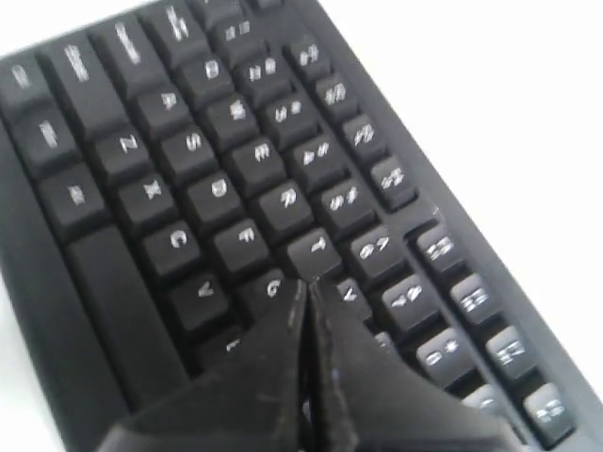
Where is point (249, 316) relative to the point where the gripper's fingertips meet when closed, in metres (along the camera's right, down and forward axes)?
(-0.017, 0.000, 0.022)

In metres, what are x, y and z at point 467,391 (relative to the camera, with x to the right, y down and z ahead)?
(0.050, 0.055, 0.140)

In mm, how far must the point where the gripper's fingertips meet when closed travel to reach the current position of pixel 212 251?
45

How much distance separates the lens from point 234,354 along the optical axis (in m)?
0.08

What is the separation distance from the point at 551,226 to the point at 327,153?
0.324 ft

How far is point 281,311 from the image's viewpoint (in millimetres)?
96

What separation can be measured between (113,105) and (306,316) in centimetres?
10.7

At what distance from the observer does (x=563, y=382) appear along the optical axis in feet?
0.48

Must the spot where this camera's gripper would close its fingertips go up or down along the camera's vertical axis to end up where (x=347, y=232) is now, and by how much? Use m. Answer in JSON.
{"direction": "up", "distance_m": 0.025}

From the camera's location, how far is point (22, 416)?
143 millimetres

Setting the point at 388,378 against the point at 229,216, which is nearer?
the point at 388,378

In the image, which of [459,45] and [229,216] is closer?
[229,216]

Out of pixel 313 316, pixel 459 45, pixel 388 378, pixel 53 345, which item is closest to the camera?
pixel 388 378

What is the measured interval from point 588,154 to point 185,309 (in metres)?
0.18

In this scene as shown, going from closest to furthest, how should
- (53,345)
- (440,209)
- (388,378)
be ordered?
(388,378), (53,345), (440,209)

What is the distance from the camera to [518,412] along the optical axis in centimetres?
14.0

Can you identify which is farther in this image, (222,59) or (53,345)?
(222,59)

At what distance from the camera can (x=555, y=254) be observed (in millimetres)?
185

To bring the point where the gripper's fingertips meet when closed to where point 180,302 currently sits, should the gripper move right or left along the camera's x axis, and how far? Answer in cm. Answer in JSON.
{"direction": "left", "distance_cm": 3.8}

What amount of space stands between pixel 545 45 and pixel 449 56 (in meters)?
0.05

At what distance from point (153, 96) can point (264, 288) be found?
0.258 ft

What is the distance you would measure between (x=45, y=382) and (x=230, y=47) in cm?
12.7

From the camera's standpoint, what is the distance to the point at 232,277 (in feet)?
0.48

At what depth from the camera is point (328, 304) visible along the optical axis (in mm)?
99

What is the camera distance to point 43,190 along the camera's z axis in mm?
150

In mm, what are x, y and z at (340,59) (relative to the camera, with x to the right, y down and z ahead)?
(15, -57, 179)

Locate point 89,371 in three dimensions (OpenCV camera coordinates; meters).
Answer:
(-0.062, 0.048, 0.136)
